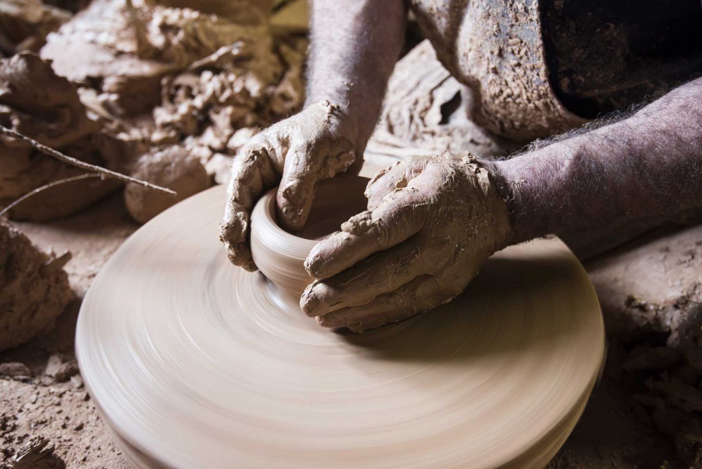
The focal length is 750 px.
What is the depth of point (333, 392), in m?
0.39
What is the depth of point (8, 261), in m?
0.54
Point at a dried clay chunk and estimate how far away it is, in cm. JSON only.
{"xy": [164, 176], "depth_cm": 69.2}
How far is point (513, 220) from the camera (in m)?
0.43
